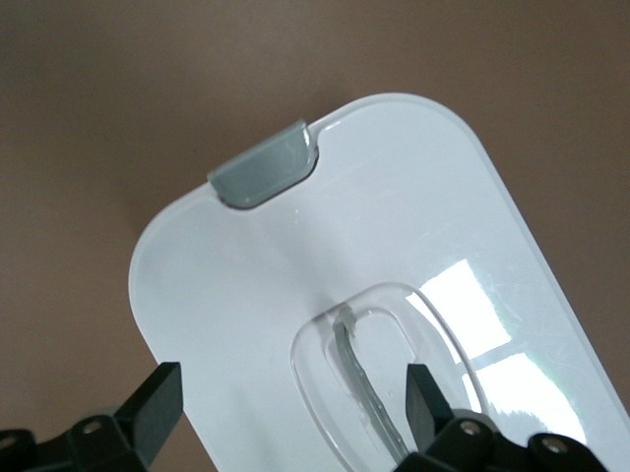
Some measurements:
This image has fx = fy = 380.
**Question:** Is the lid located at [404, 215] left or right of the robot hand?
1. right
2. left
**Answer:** 1

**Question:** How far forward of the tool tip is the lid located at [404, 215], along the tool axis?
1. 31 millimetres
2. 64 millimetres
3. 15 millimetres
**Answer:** 2

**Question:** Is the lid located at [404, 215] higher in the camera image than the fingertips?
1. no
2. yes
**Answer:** 2

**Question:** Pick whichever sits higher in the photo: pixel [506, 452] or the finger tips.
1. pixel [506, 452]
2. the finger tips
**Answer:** 2

